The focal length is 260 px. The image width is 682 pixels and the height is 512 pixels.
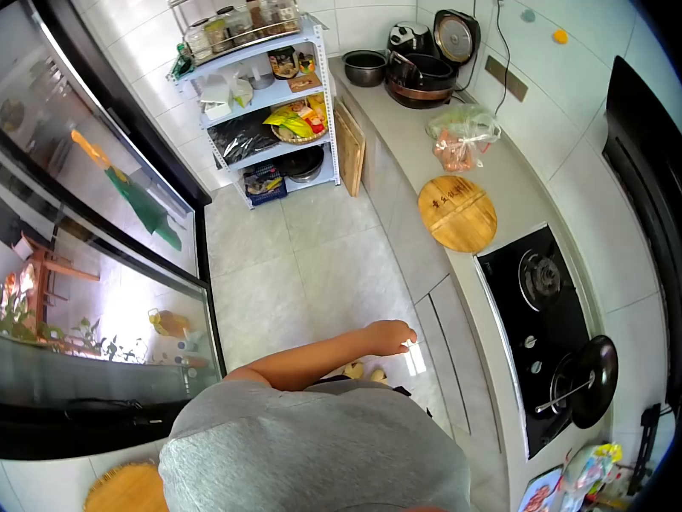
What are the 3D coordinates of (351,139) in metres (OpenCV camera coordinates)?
(0.073, -0.676, 1.419)

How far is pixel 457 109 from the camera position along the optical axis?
97.2 centimetres

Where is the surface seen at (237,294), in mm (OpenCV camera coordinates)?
(-658, 251, 1579)

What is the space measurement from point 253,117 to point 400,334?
1428 mm

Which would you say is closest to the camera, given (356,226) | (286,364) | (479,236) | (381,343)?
(286,364)

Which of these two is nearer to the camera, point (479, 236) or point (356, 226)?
point (479, 236)

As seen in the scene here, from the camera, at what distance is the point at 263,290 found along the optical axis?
1.595m

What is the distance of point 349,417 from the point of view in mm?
237

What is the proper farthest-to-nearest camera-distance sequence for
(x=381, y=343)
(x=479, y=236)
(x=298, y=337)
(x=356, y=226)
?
(x=356, y=226)
(x=298, y=337)
(x=479, y=236)
(x=381, y=343)

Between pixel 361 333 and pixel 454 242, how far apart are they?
1.702 feet

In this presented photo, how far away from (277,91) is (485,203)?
1077mm

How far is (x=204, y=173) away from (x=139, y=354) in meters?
1.326

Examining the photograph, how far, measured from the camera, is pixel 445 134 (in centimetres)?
96.0

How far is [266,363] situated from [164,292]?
1.594m

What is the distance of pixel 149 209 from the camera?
124.1 centimetres

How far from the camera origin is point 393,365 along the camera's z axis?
55.00 inches

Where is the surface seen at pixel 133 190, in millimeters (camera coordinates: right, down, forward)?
(-1116, -362, 1057)

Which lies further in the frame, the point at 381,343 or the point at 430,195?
the point at 430,195

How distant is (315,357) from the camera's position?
42.7 cm

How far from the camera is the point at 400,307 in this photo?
5.009 feet

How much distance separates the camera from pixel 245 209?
1.840m

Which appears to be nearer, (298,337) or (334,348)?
(334,348)

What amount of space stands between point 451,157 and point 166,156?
1.621 meters
